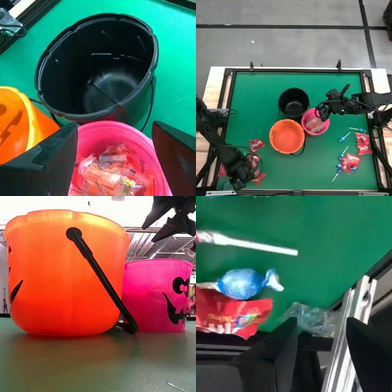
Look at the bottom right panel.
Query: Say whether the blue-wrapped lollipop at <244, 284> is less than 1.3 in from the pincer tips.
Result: no
